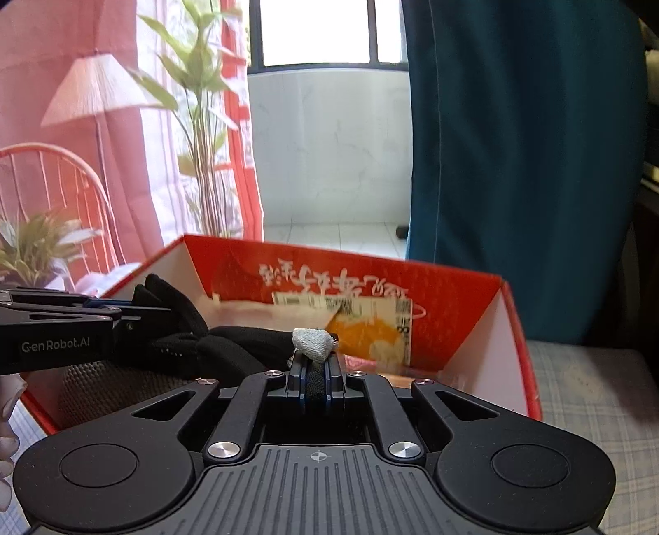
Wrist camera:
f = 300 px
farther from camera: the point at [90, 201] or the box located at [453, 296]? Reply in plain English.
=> It's the point at [90, 201].
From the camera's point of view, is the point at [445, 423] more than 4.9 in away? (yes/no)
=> No.
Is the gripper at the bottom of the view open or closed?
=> Closed or nearly closed
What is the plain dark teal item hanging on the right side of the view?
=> A curtain
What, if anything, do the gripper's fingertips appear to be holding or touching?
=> The gripper's tips appear to be touching a small whitish, textured piece of material.
